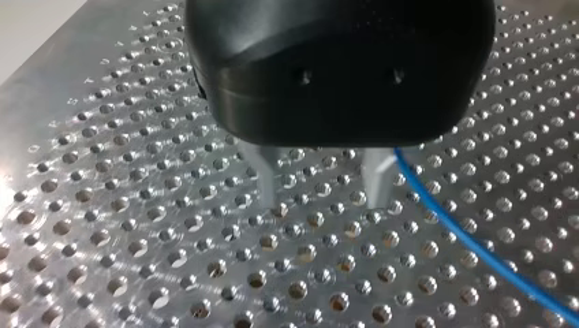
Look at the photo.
Query: Distance from the point at [511, 89] to the point at [553, 201] (centimetres)?
Result: 9.4 cm
Query: which is nearer, the point at [511, 89] or the point at [555, 291]
Result: The point at [555, 291]
Query: The point at [553, 201] is how far from the camera (centimetres)?
Result: 23.8 cm
Query: how far the point at [33, 190] from the point at [555, 291]
I need it in centimetres.
Result: 27.0 cm
Query: Need depth of the point at [33, 190] from the camera. I need it in centimetres.
Result: 21.8 cm
Query: Which one's nearer, the point at [535, 119] or the point at [445, 185]?
Result: The point at [445, 185]
Query: distance camera the point at [281, 278]
I need it in centimetres.
Result: 20.0 cm
Query: I'm wondering how far the point at [535, 119] is from the point at [445, 185]. I need it in centimetres.
Result: 9.3 cm
